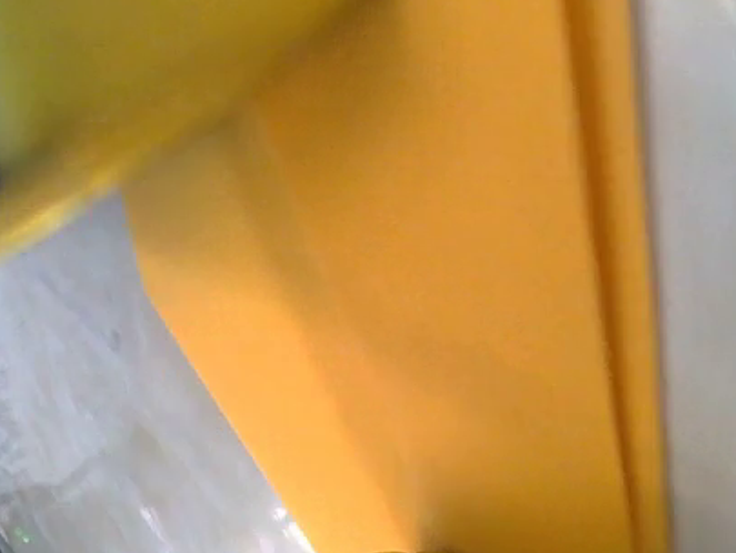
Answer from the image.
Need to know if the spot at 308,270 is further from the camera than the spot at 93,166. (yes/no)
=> Yes.
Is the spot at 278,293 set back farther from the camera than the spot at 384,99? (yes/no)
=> Yes.
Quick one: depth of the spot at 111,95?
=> Roughly 5.2cm.
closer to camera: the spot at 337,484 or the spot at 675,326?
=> The spot at 675,326.
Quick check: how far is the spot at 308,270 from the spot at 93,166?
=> Roughly 3.5cm.
